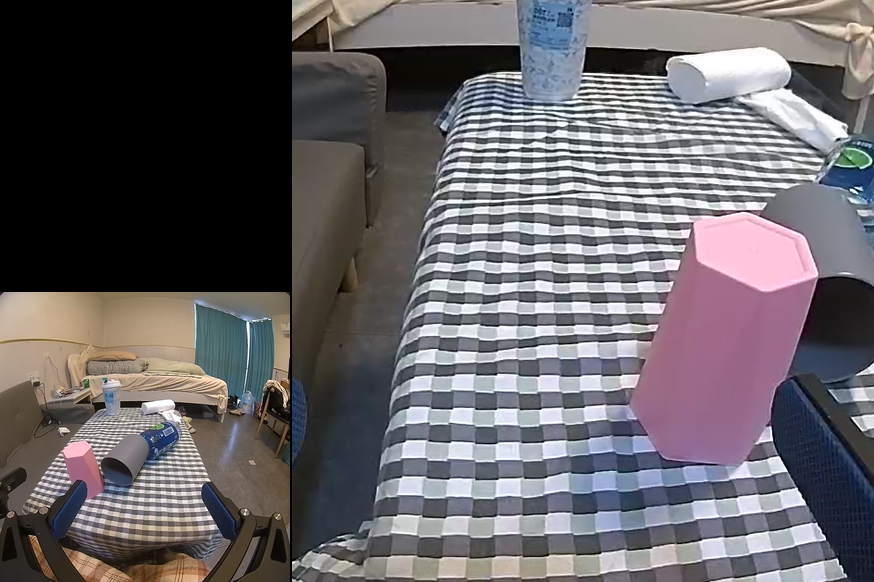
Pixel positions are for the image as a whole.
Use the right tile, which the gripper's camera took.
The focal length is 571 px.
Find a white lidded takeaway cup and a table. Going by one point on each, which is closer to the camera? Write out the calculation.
White lidded takeaway cup: pixel (555, 31), depth ≈ 53.5 cm
Table: pixel (559, 507), depth ≈ 20.6 cm
Depths: 20.6 < 53.5
Closer: table
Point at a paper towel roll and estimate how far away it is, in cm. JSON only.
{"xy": [731, 74], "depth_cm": 57.7}
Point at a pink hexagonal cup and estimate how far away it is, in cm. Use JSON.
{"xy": [721, 340], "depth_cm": 19.5}
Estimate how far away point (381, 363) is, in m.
0.92
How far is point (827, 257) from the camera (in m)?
0.24
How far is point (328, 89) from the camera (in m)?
0.94
